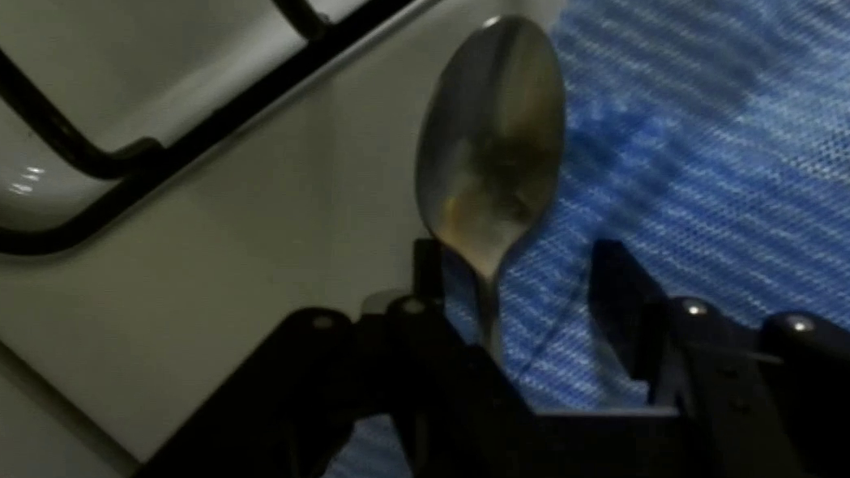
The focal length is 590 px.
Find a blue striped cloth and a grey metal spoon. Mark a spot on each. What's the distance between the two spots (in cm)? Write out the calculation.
Blue striped cloth: at (735, 185), depth ≈ 15.9 cm
Grey metal spoon: at (491, 169), depth ≈ 15.0 cm
Offset in the image plane ≈ 6.6 cm
Depth offset = 15.9 − 15.0 = 0.9 cm
Distance = √(offset in the image plane² + depth offset²) = √(6.6² + 0.9²) = 6.7 cm
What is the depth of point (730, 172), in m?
0.16
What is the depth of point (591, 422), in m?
0.09
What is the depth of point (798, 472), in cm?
7.3
